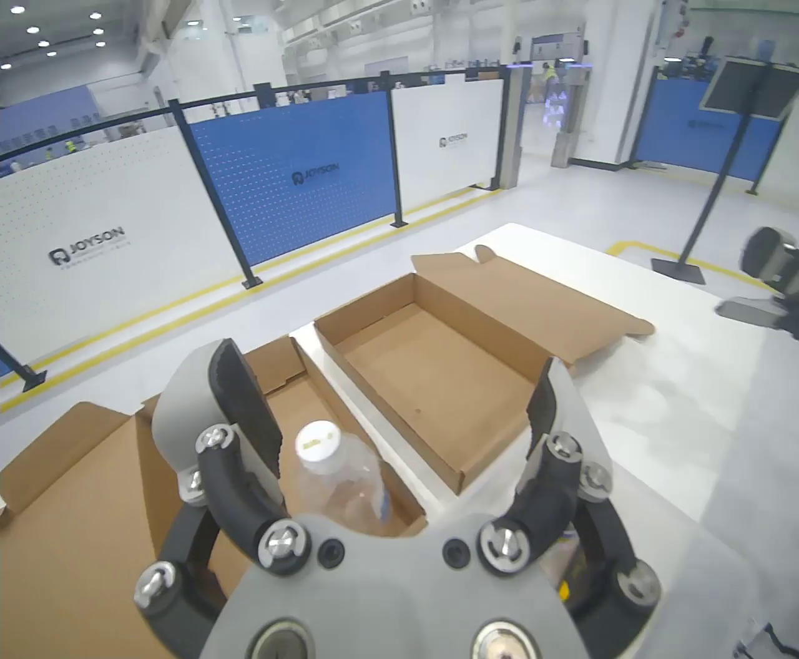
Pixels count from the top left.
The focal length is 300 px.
In this image, is the white cap narrower than 6.6 cm? True or false?
true
